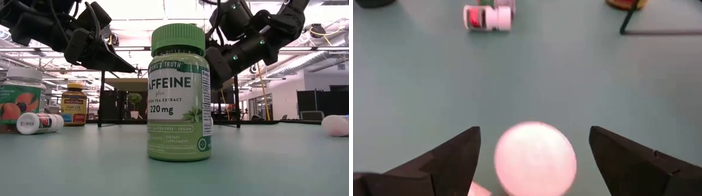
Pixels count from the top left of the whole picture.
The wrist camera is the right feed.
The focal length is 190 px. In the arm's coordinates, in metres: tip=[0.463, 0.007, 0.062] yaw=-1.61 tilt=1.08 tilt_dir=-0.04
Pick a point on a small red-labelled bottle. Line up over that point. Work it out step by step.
Small red-labelled bottle: pixel (487, 17)
Where the gripper would land: (534, 133)
Offset right in the image ≈ -0.052 m
Offset up in the image ≈ 0.209 m
Image right, in the arm's axes = (cos(yaw), sin(yaw)) = (cos(-1.61), sin(-1.61)) = (-0.039, -0.999)
Image up, in the arm's axes = (-sin(yaw), cos(yaw)) = (0.999, -0.039)
Move = offset right * image right + offset up * image up = -0.052 * (-0.039, -0.999) + 0.209 * (0.999, -0.039) = (0.211, 0.044) m
Goal = tip + move = (0.463, 0.007) + (0.211, 0.044) = (0.674, 0.051) m
Length of the move = sqrt(0.211^2 + 0.044^2) = 0.216 m
Already lined up (within 0.02 m)? 0.216 >= 0.02, so no
